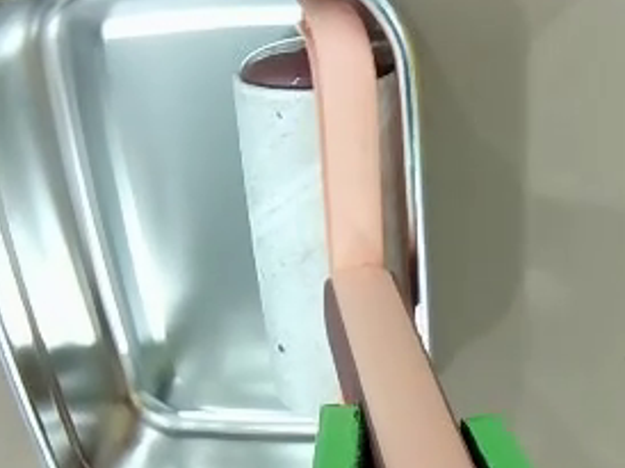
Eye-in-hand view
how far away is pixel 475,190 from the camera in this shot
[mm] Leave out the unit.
247
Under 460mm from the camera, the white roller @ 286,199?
yes
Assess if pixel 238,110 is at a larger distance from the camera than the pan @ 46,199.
no
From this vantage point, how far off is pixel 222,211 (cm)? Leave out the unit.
26.7
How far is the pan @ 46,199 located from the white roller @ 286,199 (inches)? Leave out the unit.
3.6
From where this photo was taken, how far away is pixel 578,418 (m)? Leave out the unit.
0.279
